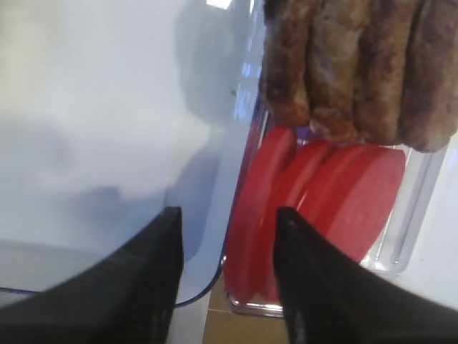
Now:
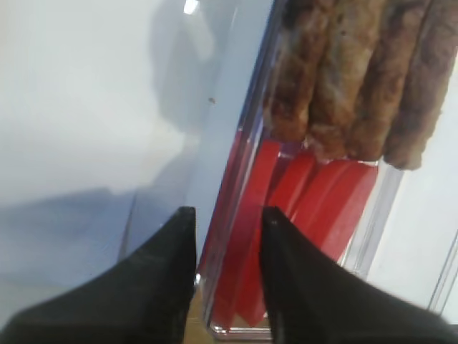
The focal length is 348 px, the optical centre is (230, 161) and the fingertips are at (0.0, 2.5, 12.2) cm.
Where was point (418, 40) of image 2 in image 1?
[418, 18]
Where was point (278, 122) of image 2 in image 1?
[275, 107]
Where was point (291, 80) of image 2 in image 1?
[278, 66]
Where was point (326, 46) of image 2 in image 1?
[311, 32]
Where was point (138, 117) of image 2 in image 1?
[168, 113]
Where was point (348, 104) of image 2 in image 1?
[341, 85]
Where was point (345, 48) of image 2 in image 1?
[329, 32]
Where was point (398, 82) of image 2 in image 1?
[392, 61]
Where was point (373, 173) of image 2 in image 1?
[399, 157]
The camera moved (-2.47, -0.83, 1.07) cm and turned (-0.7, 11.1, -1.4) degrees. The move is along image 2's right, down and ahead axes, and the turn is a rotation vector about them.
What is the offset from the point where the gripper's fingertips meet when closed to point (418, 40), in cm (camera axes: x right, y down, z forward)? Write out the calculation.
In image 1: (418, 18)
Lens distortion: small
With the camera's turn undone = (418, 18) rotated by (0.7, -11.1, 1.4) degrees = (342, 28)
Shift in x = 342 - 418 = -76 px
Pixels from centre = 342 - 230 = 112 px
Depth = (focal length * move right - pixels from centre * move ahead) / shift = (348 * (-2.47) - 112 * 1.07) / (-76) = (-859.56 - 119.84) / (-76) = -979.4 / (-76) = 12.9 cm
Right of the camera = (x - centre x) * depth / focal length = (418 - 230) * 12.9 / 348 = 7.0 cm
Down from the camera = (y - centre y) * depth / focal length = (40 - 161) * 12.9 / 348 = -4.5 cm
Offset = (right, down, depth) - fingertips = (7.0, -4.5, 12.9) - (0.0, 2.5, 12.2) = (7.0, -7.0, 0.7) cm
Would closing now pinch that exact spot? no
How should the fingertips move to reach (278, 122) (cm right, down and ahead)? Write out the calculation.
In image 1: (275, 107)
Lens distortion: small
With the camera's turn undone = (275, 107) rotated by (0.7, -11.1, 1.4) degrees = (209, 103)
Shift in x = 209 - 278 = -69 px
Pixels from centre = 209 - 230 = -21 px
Depth = (focal length * move right - pixels from centre * move ahead) / shift = (348 * (-2.47) - (-21) * 1.07) / (-69) = (-859.56 - (-22.47)) / (-69) = -837.09 / (-69) = 12.1 cm
Right of the camera = (x - centre x) * depth / focal length = (278 - 230) * 12.1 / 348 = 1.7 cm
Down from the camera = (y - centre y) * depth / focal length = (122 - 161) * 12.1 / 348 = -1.4 cm
Offset = (right, down, depth) - fingertips = (1.7, -1.4, 12.1) - (0.0, 2.5, 12.2) = (1.7, -3.9, -0.1) cm
Would closing now pinch that exact spot? no
